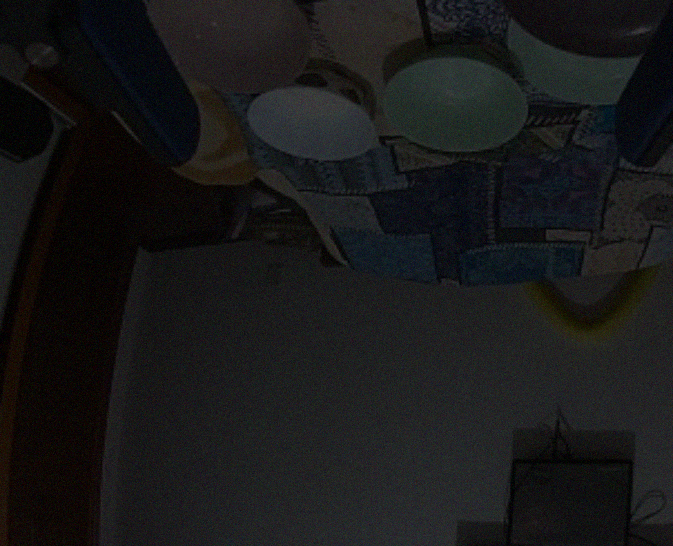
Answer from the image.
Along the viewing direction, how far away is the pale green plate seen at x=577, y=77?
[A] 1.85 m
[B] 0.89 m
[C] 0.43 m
[C]
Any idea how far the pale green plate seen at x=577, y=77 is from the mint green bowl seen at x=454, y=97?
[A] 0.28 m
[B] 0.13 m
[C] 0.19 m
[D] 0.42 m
[B]
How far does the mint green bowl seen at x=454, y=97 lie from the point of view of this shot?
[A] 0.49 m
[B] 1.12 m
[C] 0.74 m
[A]
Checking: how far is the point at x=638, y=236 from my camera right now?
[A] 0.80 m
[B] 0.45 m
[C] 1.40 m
[A]
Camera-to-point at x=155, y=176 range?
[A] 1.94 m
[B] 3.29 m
[A]
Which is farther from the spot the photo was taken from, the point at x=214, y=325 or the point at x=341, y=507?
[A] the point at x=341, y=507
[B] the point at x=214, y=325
[B]
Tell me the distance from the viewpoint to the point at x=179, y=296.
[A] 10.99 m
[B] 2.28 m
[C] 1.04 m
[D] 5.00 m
[B]
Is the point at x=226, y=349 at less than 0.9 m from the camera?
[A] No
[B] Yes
[A]
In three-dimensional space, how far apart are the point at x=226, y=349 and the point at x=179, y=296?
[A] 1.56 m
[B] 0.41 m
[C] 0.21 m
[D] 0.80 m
[B]
